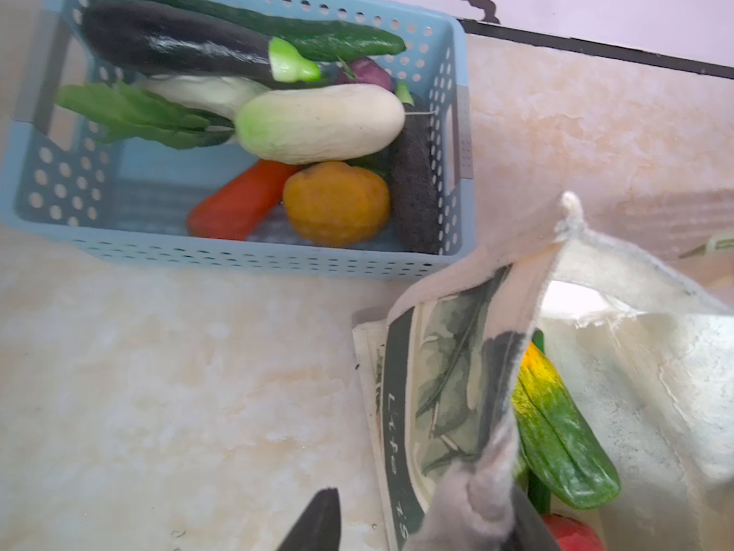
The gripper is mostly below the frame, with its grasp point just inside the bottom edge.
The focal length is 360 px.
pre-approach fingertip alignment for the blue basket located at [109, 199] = Left by 9.5 inches; up by 1.0 inches.
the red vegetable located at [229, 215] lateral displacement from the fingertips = Left by 5.5 inches.
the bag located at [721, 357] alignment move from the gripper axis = Right by 6.6 inches; down by 1.0 inches.
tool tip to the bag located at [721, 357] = 7.7 inches.
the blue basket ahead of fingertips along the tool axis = 9.4 inches.
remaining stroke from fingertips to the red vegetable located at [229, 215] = 8.7 inches.
